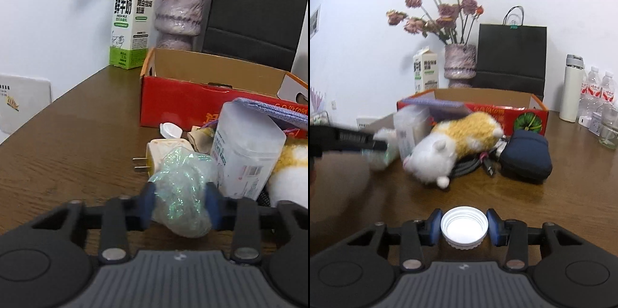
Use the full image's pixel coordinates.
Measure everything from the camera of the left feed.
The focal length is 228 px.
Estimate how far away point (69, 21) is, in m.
0.67
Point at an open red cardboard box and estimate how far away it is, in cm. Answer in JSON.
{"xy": [184, 101], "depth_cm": 29.3}
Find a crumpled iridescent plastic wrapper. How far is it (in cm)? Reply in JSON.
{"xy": [181, 181], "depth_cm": 14.3}
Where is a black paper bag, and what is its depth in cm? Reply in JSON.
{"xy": [256, 17], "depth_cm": 51.6}
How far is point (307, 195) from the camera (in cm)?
15.1
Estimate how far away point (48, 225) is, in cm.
7.6
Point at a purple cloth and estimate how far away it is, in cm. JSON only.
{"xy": [281, 114], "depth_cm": 16.6}
